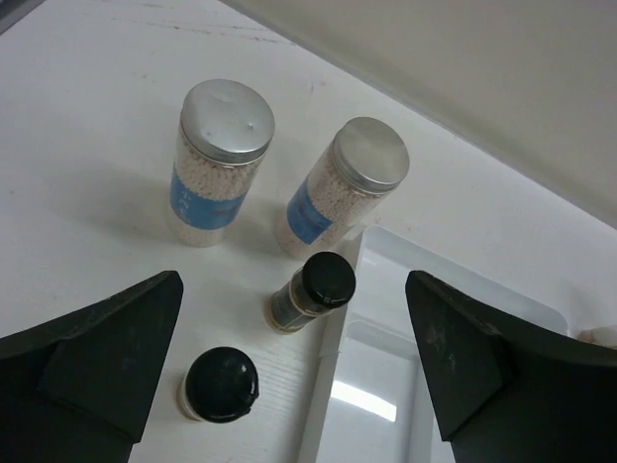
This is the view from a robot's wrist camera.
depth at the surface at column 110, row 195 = 13 inches
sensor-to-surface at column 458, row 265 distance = 16 inches
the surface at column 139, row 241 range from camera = 13 inches
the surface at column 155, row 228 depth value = 13 inches
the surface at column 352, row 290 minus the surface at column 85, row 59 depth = -5 inches
